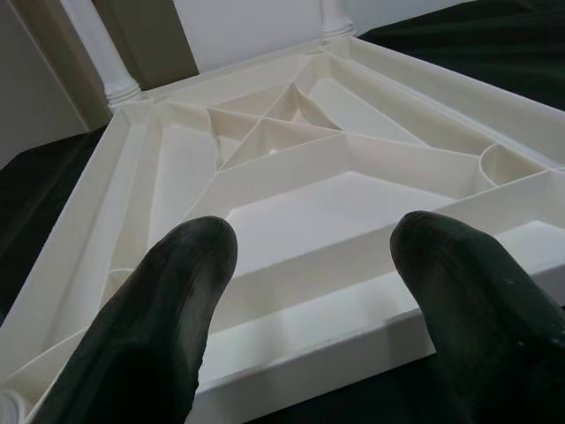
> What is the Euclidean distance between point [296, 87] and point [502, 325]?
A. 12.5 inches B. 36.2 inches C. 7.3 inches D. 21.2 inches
A. 12.5 inches
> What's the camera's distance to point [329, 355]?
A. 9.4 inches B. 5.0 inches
B. 5.0 inches
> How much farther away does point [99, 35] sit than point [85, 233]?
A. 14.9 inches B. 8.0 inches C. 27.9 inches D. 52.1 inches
B. 8.0 inches
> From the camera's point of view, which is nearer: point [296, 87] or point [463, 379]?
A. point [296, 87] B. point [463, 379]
B. point [463, 379]
